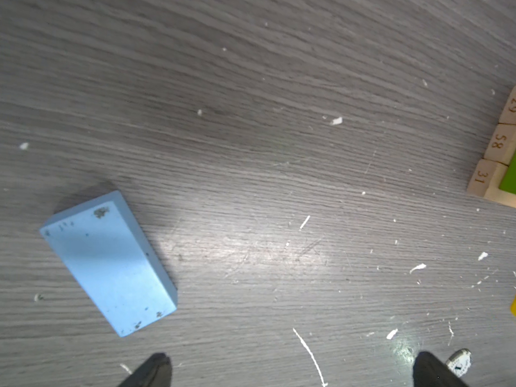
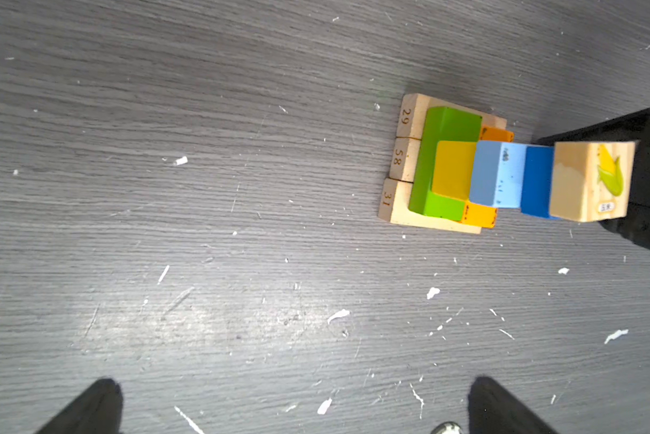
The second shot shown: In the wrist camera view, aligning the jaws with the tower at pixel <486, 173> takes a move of 97 mm to the right and 20 mm up.
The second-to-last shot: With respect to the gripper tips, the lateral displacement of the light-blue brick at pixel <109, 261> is 77 mm to the left.
